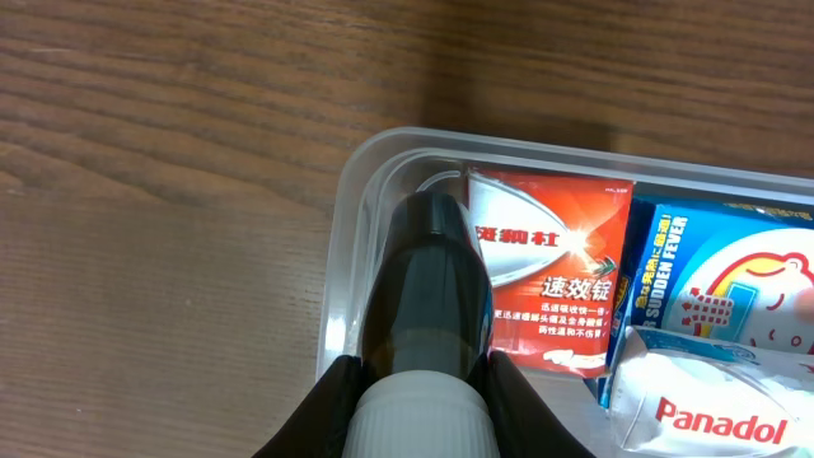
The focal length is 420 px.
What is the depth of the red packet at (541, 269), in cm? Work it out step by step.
True span: about 8.4 cm
Opposite edges: (532, 366), (551, 175)
Span in pixels = sqrt((551 - 532)^2 + (366 - 175)^2) = 192 px
Distance = focal length * true span / span in pixels = 420 * 8.4 / 192 = 18.4 cm
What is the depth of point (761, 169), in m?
0.203
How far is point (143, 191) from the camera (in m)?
0.216
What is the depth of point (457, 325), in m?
0.090
